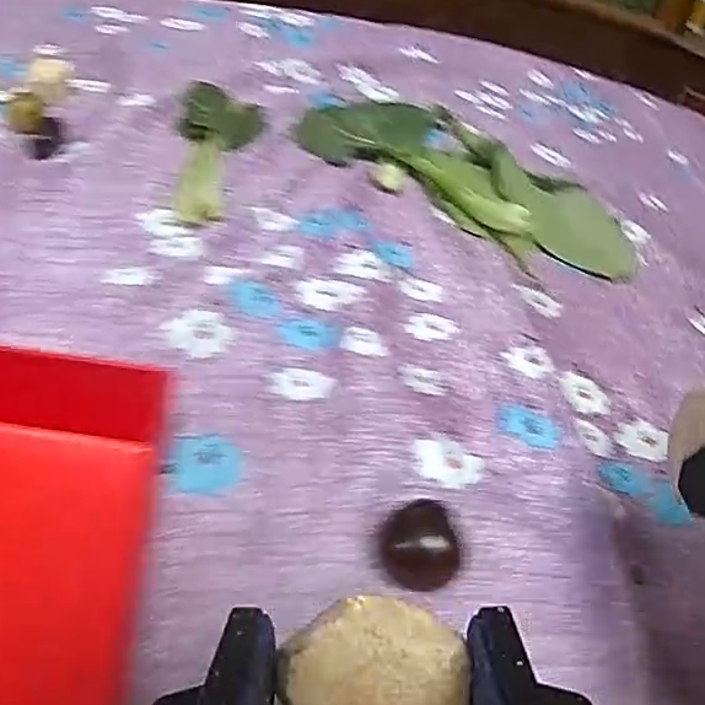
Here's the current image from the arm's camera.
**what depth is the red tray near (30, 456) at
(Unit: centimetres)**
22.3 centimetres

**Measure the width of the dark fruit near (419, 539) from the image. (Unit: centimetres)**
2.3 centimetres

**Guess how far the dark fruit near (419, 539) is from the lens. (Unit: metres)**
0.219 metres

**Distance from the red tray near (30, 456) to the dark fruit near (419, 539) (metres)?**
0.125 metres

